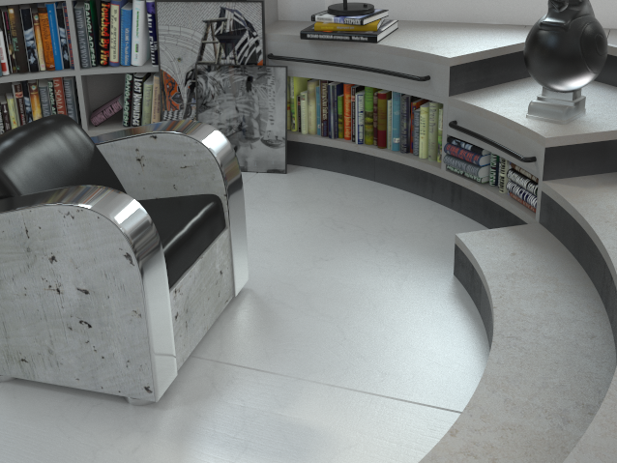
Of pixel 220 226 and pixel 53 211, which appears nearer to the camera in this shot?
pixel 53 211

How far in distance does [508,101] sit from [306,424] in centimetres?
181

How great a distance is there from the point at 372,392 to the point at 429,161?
64.0 inches

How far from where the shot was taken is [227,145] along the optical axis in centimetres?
304

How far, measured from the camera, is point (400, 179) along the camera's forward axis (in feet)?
13.6

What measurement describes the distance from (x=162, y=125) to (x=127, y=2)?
1789 millimetres

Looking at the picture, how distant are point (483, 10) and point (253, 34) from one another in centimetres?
117

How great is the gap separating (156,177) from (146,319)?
0.74 m

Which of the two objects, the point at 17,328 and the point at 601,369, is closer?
the point at 601,369

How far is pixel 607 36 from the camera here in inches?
158

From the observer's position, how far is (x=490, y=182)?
371cm

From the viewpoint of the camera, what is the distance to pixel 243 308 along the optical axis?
3.15 meters

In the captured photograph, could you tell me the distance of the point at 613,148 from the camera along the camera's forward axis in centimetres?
330

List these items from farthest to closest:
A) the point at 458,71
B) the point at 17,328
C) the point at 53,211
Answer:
the point at 458,71, the point at 17,328, the point at 53,211

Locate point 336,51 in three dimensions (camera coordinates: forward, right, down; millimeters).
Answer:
(4140, 134, -875)

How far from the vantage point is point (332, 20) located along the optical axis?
13.4 ft

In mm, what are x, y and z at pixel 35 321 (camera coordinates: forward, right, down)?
(2586, -827, 272)

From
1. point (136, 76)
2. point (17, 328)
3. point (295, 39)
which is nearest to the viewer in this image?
point (17, 328)

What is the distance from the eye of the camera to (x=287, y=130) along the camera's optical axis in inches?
178

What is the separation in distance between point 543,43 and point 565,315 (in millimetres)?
1128

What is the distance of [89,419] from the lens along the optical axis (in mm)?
2562

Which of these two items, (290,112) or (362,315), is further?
(290,112)

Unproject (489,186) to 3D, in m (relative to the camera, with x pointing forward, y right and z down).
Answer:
(3.72, 0.78, -0.20)
